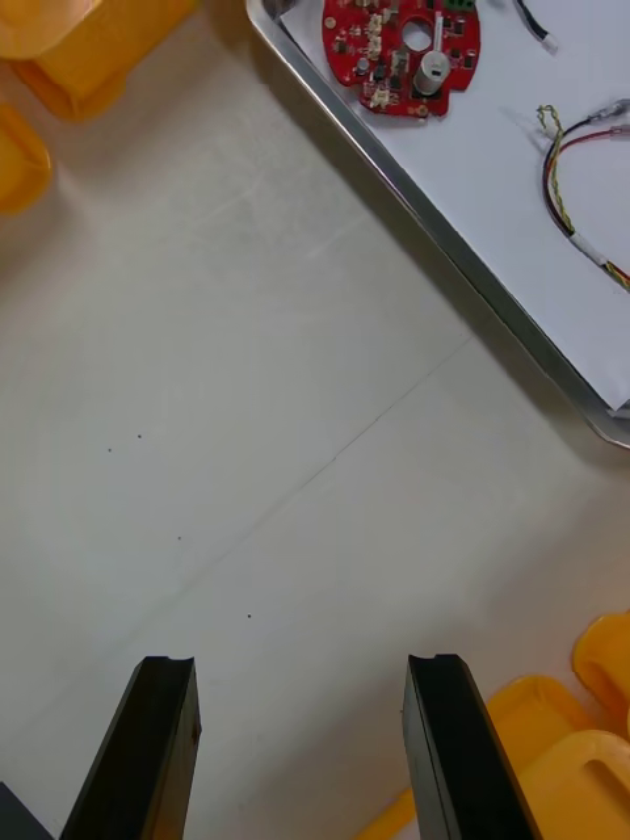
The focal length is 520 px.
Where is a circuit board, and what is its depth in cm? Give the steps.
Location: (400, 46)
Opposite edges: (327, 60), (477, 60)
Apparent size = 477 - 327 = 150 px
Real size ~ 8.5 cm
Depth = focal length * real size / apparent size = 520 * 8.5 / 150 = 29.5 cm
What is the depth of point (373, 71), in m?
0.281
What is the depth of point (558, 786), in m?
0.241
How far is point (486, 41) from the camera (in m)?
0.292
